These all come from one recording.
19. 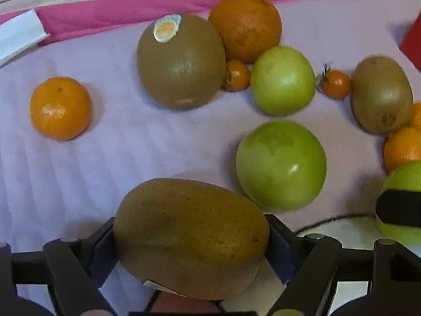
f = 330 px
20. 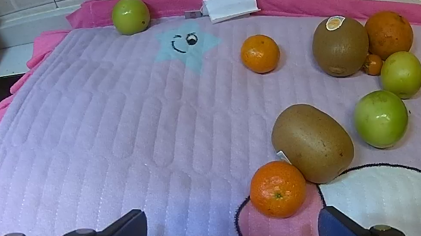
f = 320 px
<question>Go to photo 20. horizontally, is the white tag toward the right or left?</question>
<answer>right</answer>
